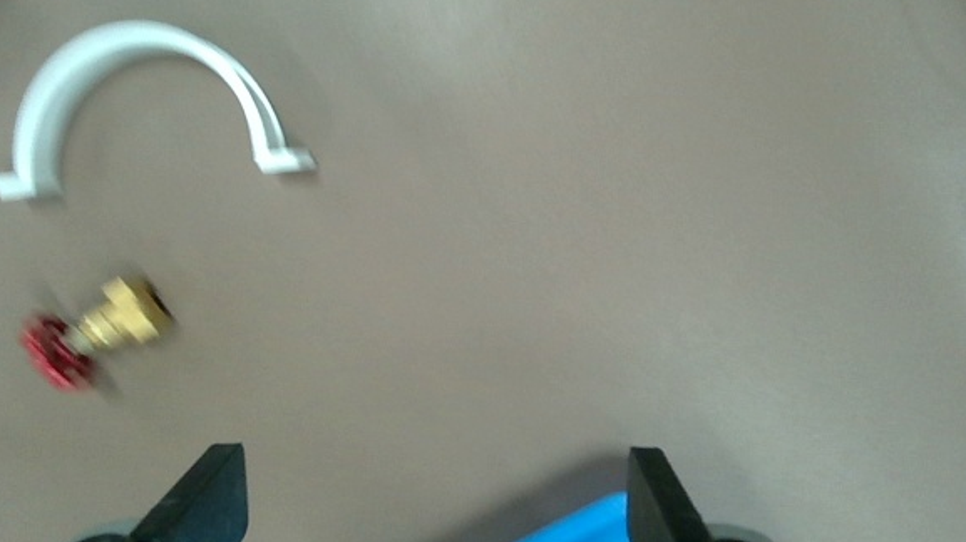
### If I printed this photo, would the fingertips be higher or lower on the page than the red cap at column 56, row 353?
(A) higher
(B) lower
B

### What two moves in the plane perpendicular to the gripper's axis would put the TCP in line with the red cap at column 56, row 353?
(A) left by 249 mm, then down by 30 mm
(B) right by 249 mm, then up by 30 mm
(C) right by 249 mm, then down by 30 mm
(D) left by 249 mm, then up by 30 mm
A

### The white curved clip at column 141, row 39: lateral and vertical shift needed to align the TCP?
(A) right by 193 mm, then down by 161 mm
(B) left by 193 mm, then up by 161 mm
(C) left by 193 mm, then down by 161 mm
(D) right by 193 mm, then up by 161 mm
B

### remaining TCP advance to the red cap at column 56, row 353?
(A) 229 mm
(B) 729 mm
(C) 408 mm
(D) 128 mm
A

